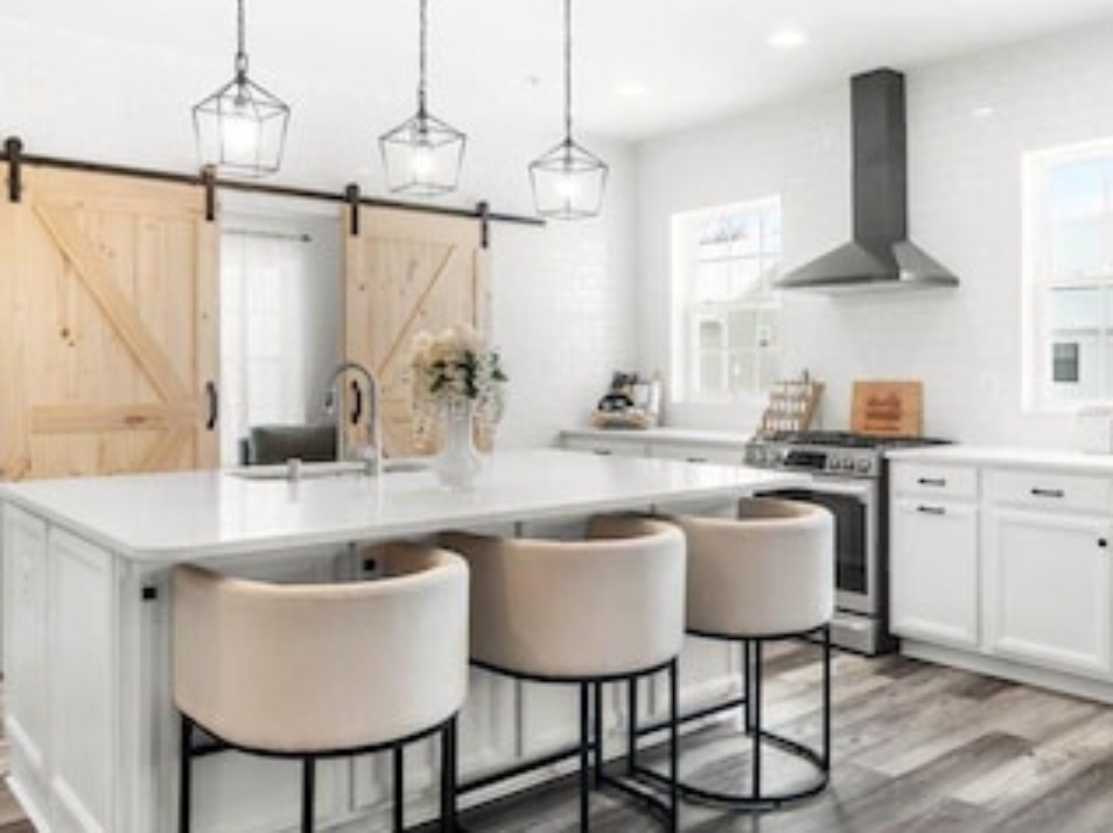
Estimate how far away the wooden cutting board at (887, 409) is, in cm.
561.3
